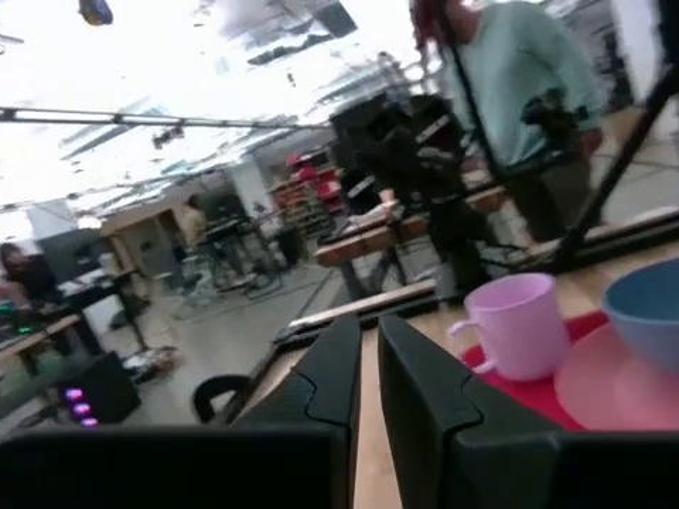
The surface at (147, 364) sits 3.73m from the camera.
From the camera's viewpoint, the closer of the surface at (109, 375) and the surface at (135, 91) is the surface at (109, 375).
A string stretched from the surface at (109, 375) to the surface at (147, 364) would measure 0.56m.
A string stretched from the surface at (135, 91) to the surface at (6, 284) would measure 2.20m.
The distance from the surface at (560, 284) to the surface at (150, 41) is 4.20m.
